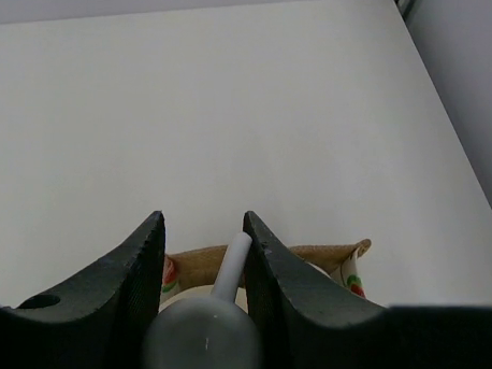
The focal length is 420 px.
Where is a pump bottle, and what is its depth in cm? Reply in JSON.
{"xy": [198, 357], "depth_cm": 9.0}
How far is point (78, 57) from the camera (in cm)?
55.0
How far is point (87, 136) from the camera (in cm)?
49.0
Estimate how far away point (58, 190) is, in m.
0.455
